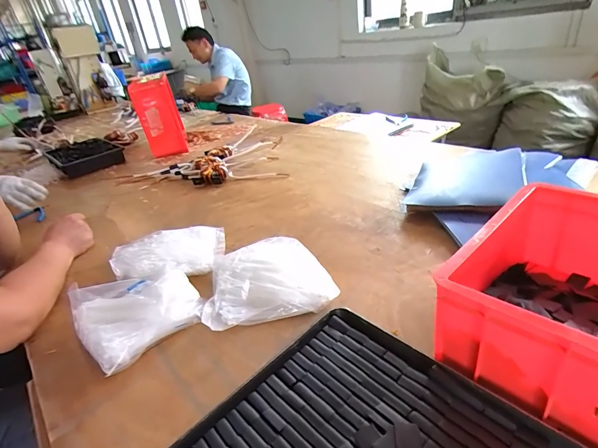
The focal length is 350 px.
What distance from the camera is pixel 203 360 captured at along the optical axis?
1.656 ft

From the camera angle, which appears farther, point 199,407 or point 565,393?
point 199,407

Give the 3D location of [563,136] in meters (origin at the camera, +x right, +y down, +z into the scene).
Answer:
(1.468, -0.486, 1.914)

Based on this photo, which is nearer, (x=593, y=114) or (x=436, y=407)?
(x=436, y=407)

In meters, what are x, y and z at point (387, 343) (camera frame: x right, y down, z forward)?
(0.119, 0.161, 0.465)

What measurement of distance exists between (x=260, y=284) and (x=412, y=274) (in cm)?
27.4

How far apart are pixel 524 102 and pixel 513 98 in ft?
0.23

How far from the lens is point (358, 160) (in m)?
1.09

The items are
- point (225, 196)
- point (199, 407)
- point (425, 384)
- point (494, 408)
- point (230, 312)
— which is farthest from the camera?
point (225, 196)

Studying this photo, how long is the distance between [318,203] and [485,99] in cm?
195.2

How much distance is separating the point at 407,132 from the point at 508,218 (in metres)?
1.12

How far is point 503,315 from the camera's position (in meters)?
0.34

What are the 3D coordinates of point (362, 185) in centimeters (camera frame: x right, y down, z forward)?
(17.2, -10.4, 93.9)

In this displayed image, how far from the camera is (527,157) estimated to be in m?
0.84

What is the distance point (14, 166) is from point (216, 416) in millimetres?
1737

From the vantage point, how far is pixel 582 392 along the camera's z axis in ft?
1.03

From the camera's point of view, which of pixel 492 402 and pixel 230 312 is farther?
pixel 230 312

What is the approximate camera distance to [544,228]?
1.775 ft

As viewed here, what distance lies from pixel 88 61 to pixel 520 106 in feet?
8.82

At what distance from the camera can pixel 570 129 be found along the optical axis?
1.89 m

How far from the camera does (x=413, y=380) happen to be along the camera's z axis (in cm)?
41.5

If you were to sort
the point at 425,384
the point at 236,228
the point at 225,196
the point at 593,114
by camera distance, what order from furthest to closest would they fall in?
the point at 593,114 → the point at 225,196 → the point at 236,228 → the point at 425,384

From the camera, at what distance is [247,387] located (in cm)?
43.0
